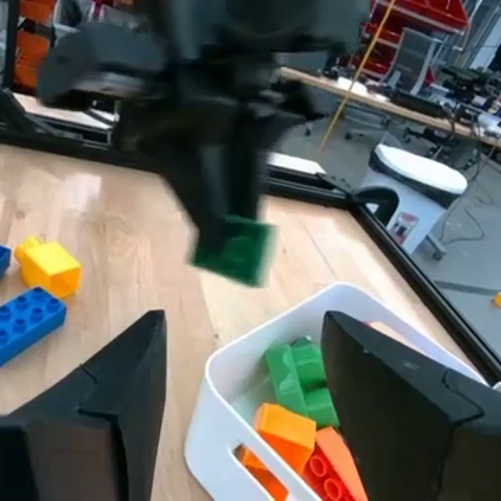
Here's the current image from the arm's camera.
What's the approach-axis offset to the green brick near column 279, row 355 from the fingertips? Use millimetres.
Approximately 186 millimetres.
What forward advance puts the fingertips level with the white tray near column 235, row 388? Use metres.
About 0.179 metres, forward only.
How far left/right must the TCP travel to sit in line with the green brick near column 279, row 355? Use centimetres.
Roughly 4.2 centimetres right for the green brick near column 279, row 355.
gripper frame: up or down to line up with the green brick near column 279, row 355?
In the tool frame, the vertical direction toward the green brick near column 279, row 355 is down.
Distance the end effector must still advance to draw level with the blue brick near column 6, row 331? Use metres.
The blue brick near column 6, row 331 is 0.174 metres ahead.
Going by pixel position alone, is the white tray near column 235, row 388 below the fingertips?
Yes.
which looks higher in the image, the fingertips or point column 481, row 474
The fingertips are higher in the image.
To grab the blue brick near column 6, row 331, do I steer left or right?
Left.
